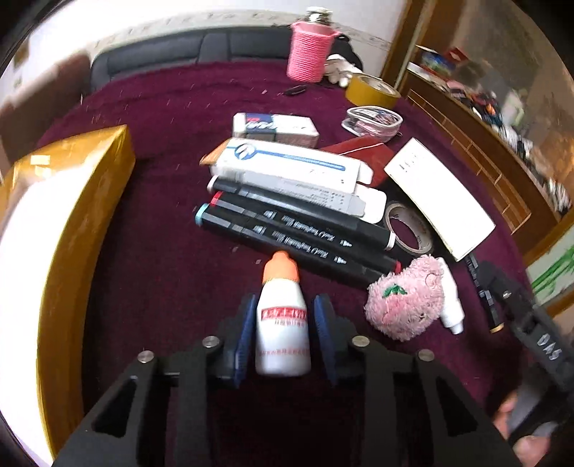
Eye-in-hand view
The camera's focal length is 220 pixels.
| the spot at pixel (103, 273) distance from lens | 11.4 cm. |
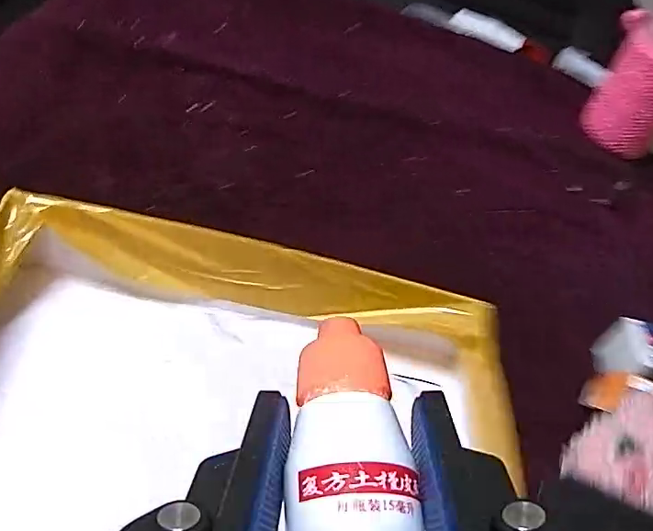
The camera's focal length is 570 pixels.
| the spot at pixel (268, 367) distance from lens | 24.4 cm. |
